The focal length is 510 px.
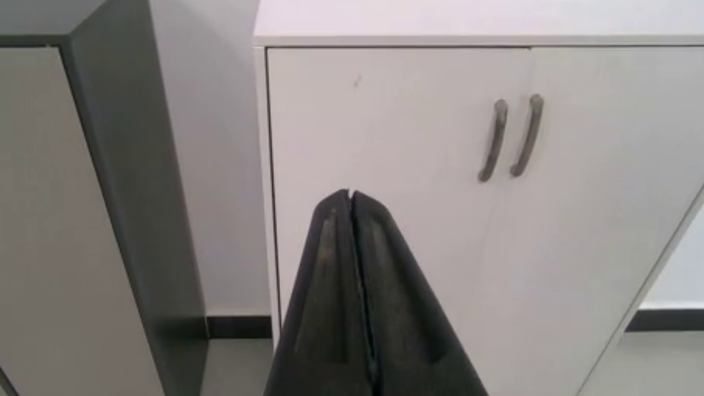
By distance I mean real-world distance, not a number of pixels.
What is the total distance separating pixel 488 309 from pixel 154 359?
490 millimetres

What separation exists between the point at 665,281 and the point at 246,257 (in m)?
0.909

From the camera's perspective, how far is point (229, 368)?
1.066 m

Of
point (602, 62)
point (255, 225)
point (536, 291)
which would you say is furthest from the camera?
point (255, 225)

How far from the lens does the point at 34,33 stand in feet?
1.490

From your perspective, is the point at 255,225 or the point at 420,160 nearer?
the point at 420,160

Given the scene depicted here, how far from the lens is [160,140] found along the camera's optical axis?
75.6 centimetres

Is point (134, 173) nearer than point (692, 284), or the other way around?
point (134, 173)

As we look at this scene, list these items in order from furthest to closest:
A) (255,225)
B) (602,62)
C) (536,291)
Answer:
(255,225)
(536,291)
(602,62)

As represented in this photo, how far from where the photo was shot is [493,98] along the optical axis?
52.9 cm

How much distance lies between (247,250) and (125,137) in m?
0.440

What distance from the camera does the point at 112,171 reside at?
1.819 ft

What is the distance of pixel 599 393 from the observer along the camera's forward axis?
3.499 ft

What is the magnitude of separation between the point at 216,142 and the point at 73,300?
0.333 metres

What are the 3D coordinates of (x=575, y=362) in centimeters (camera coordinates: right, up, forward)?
(34.0, -25.3, 80.9)

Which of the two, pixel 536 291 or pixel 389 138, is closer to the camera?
pixel 389 138

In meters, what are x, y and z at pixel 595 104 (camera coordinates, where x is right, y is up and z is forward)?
(0.239, 0.091, 0.543)

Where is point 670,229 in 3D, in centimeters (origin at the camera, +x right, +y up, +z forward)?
(37.4, -3.8, 64.4)

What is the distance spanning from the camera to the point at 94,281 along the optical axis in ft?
2.076

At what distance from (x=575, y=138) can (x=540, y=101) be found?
69mm

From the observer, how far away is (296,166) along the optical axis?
555mm

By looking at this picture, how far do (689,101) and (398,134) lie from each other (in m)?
0.287

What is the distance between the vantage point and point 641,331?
46.89 inches
